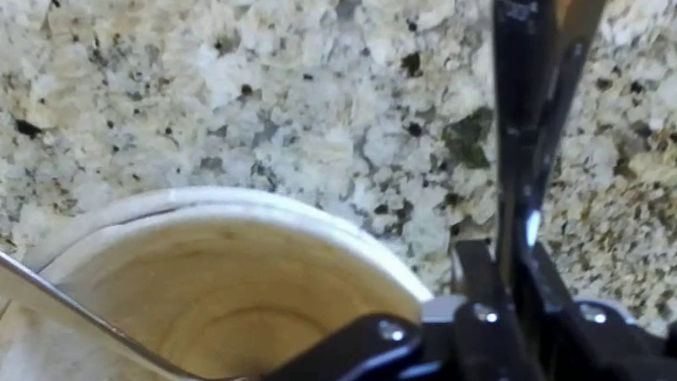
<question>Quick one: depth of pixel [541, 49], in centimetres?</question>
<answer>13.1 centimetres.</answer>
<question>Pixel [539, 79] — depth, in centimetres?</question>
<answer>13.3 centimetres.</answer>
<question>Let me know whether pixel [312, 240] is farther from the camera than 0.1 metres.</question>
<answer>Yes.</answer>
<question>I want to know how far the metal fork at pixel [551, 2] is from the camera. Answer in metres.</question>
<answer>0.129 metres.</answer>
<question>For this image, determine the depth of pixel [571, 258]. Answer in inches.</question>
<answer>12.7 inches.</answer>
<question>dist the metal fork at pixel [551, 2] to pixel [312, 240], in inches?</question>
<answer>5.2 inches.</answer>
